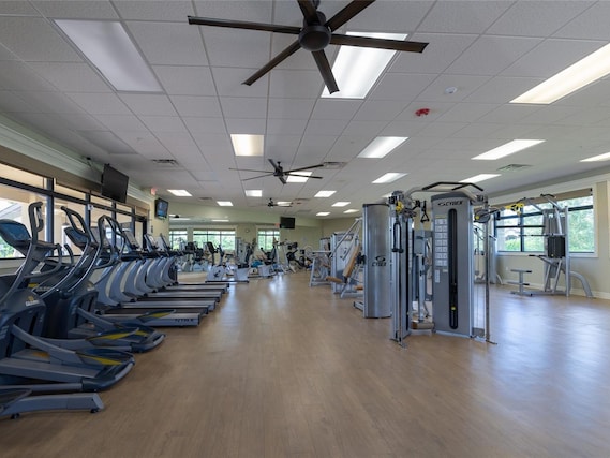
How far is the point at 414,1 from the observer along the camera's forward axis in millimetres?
2311

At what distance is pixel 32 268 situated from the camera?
90.4 inches

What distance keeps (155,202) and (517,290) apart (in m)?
10.7

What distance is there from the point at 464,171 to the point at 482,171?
42 cm

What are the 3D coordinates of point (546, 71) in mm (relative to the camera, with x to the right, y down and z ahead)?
(2482, -1622, 3232)

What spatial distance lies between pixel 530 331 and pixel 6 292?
217 inches

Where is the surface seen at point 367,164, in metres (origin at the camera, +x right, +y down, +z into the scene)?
(1.35, -1.40, 6.85)

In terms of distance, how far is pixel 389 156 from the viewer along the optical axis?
20.3 ft

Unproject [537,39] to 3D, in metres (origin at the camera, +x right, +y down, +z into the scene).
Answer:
(2.03, -1.66, 2.74)

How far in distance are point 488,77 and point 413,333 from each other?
3096mm

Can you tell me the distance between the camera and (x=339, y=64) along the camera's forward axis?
128 inches

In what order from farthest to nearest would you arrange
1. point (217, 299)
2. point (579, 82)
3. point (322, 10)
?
point (217, 299) → point (579, 82) → point (322, 10)

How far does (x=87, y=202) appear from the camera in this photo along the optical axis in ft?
20.7

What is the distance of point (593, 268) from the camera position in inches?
287

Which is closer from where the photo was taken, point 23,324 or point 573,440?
point 573,440

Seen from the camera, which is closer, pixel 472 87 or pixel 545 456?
pixel 545 456

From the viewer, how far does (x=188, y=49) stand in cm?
287

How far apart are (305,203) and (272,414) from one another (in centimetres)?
1097

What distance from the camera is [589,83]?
11.4 ft

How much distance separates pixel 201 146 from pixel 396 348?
4.51m

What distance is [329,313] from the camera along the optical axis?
17.5 feet

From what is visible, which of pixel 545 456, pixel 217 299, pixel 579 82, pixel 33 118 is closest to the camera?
pixel 545 456
